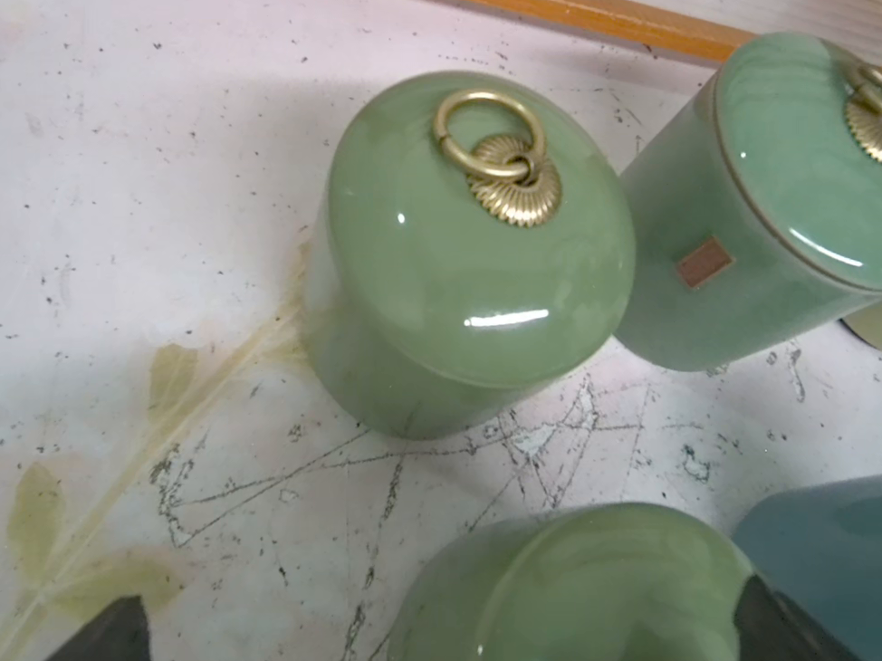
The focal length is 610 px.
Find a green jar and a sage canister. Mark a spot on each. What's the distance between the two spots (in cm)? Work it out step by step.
Green jar: at (560, 624), depth ≈ 10.6 cm
Sage canister: at (474, 239), depth ≈ 12.5 cm
Gap in the image plane ≈ 6.5 cm
Depth gap = 12.5 − 10.6 = 1.9 cm
Distance = √(gap in the image plane² + depth gap²) = √(6.5² + 1.9²) = 6.8 cm
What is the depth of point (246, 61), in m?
0.22
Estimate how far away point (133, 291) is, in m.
0.18
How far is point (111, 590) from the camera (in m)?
0.15
